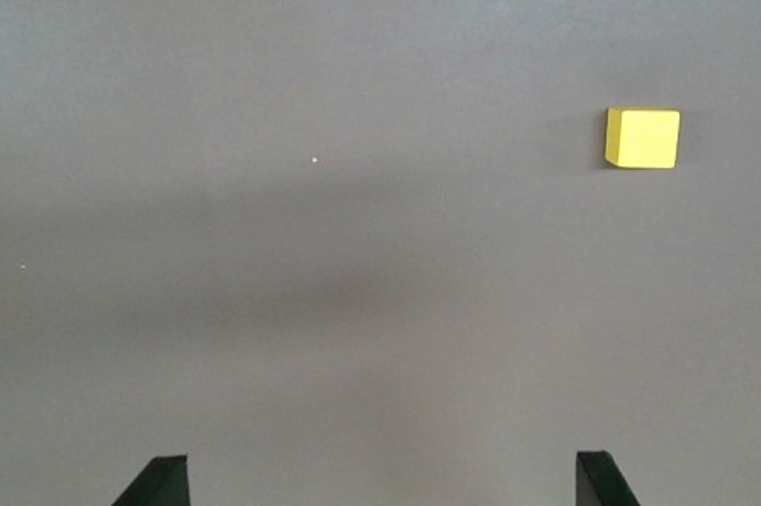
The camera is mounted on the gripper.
Q1. To pick up the yellow block, how wide is it across?
A1. 6.2 cm

Q2. Find the distance between the yellow block and the camera.
A2. 56.1 cm

